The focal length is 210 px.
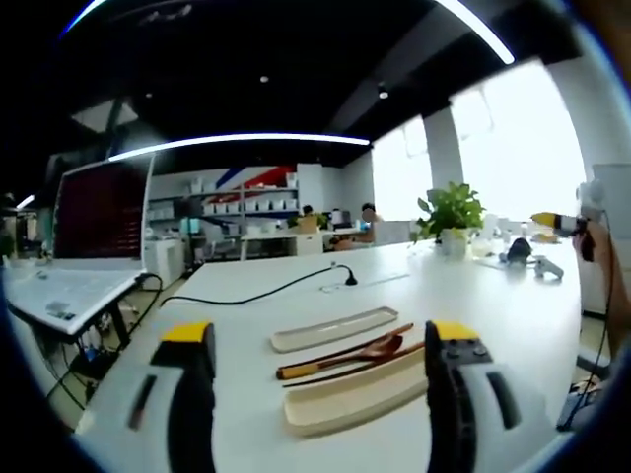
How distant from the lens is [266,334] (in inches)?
12.79

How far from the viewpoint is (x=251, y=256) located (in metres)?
3.979

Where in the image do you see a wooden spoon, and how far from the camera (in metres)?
[339, 358], 0.245 metres

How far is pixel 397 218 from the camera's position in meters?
3.783

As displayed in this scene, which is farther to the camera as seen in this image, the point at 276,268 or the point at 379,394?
the point at 276,268

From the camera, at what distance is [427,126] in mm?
2654

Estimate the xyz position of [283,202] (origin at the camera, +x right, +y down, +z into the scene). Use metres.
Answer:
(-0.955, -0.783, 5.074)

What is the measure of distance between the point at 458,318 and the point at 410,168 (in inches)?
139.96

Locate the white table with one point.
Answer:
[493, 306]

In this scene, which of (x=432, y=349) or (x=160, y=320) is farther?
(x=160, y=320)

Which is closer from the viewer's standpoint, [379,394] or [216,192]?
[379,394]

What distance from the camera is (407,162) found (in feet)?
11.051

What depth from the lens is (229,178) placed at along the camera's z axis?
15.635ft

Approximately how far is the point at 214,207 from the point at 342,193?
3423 millimetres

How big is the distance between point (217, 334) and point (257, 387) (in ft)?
0.538

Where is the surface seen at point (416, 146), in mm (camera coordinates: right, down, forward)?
(1654, -1523, 3095)

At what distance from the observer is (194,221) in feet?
10.696

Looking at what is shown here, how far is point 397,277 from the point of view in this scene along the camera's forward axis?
635 mm

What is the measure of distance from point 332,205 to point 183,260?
3924mm
